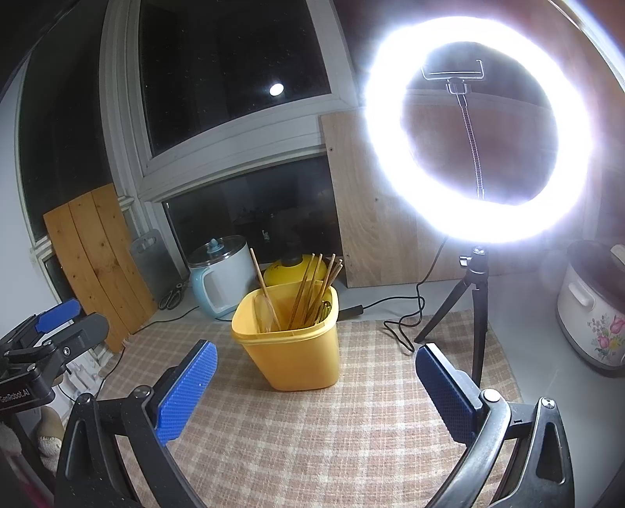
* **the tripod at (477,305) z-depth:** 10 inches
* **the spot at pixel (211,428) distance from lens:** 12 inches
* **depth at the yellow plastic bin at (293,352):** 12 inches
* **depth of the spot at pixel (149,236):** 27 inches
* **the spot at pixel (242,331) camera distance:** 13 inches
